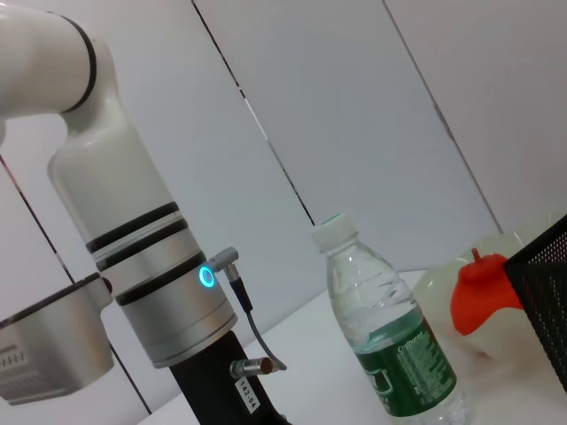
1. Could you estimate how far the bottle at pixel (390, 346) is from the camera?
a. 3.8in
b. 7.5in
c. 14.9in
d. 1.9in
c. 14.9in
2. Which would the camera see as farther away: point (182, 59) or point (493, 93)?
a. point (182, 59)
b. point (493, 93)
a. point (182, 59)
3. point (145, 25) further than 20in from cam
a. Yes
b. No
a. Yes
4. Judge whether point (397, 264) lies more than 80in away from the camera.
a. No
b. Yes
a. No
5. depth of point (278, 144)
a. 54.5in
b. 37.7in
b. 37.7in
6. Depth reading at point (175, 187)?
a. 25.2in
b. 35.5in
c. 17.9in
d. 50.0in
b. 35.5in
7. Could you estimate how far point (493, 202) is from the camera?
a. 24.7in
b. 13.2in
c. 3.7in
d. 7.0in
a. 24.7in
